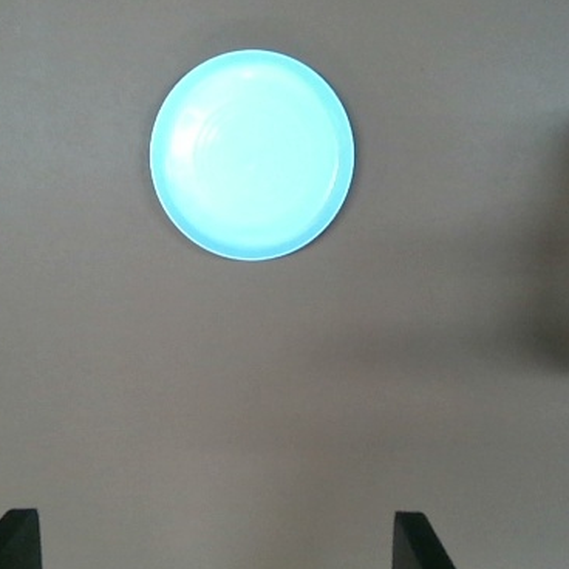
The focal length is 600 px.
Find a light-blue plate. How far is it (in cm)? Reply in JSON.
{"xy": [251, 146], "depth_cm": 55.0}
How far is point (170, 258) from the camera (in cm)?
58.6
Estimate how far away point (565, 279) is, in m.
0.572
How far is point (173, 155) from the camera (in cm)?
55.3
